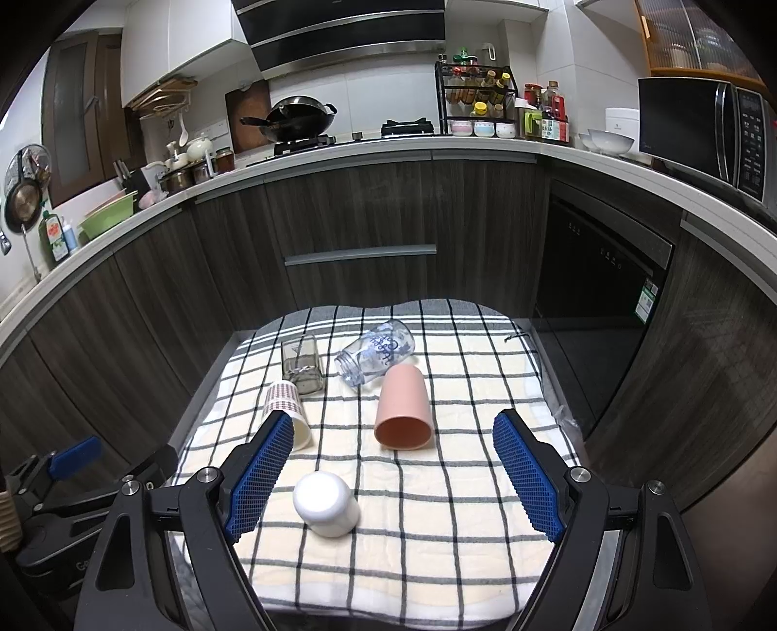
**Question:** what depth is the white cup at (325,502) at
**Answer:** 26.4 cm

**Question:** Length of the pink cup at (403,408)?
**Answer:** 11.9 cm

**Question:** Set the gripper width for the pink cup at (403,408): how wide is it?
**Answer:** 6.4 cm

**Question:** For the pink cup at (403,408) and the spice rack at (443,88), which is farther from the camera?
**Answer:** The spice rack

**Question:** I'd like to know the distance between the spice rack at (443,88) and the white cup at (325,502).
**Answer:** 144.6 cm

